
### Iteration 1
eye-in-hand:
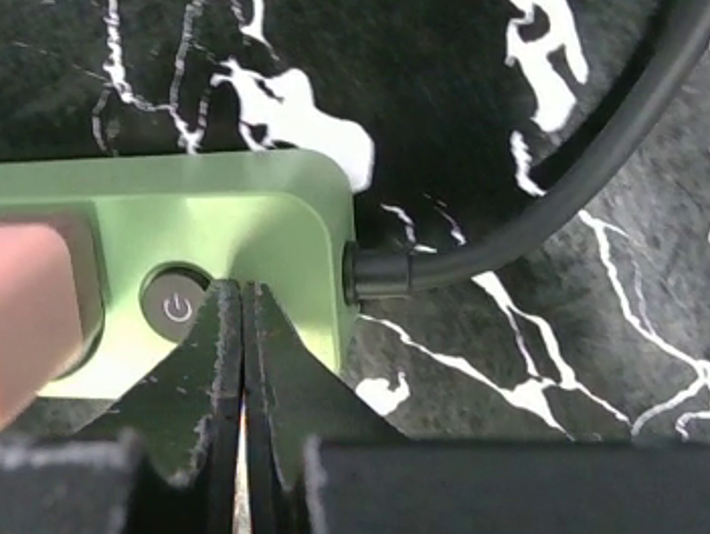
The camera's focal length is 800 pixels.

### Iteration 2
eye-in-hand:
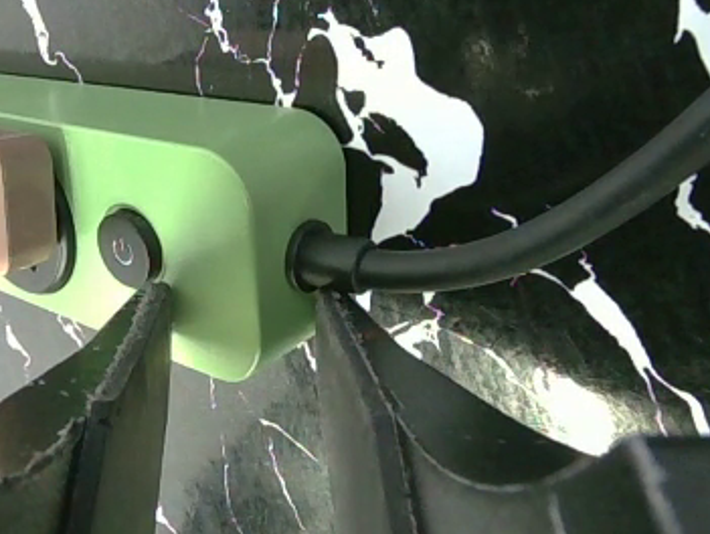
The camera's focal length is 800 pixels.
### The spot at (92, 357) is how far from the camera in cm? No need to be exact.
10

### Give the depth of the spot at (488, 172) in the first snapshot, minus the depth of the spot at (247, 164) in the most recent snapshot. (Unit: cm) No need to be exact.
4

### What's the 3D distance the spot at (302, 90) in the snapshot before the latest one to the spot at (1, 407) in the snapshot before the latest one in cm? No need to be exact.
9

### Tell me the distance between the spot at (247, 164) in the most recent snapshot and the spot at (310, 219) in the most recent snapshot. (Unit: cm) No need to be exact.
2

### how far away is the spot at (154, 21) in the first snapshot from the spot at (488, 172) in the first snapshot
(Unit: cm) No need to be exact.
8

